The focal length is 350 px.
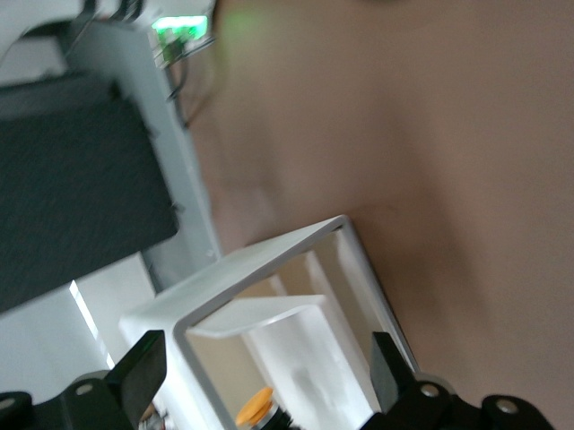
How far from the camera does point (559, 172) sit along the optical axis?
308 millimetres

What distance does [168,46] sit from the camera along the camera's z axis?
63.1 cm

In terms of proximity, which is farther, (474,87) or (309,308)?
(474,87)

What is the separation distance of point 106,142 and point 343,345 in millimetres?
2773

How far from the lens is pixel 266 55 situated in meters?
0.513

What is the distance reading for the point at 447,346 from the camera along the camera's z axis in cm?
47.5

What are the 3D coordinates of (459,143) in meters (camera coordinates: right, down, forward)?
(0.177, -0.079, 0.361)

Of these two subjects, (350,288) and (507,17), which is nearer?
(507,17)

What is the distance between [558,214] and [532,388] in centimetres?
22.5

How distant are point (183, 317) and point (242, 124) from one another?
382mm

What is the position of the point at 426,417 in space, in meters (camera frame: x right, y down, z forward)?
(0.037, 0.054, 0.093)

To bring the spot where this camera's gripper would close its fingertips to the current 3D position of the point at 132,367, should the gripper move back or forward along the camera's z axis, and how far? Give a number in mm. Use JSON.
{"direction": "back", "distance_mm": 45}

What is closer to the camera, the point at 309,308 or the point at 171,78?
the point at 309,308

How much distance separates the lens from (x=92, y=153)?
8.223ft

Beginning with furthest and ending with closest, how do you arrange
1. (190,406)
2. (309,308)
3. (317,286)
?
(317,286) → (190,406) → (309,308)

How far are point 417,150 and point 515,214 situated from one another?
0.121 metres

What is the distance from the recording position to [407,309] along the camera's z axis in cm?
50.3

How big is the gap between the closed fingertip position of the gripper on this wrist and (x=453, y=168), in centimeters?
30.6

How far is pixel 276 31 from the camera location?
0.482m

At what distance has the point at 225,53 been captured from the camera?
0.580 m

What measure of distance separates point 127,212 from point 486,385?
2.756 meters

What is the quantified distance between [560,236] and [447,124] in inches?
5.98

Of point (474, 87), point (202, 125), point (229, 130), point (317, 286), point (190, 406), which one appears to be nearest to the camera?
point (474, 87)

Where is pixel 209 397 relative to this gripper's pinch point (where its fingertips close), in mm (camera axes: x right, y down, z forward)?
(-71, 118, 184)

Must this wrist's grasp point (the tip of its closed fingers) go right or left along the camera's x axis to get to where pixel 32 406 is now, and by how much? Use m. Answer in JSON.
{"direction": "left", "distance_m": 0.065}

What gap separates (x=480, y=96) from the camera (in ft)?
1.083

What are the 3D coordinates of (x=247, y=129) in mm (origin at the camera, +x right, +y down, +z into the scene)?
(-76, -159, 618)
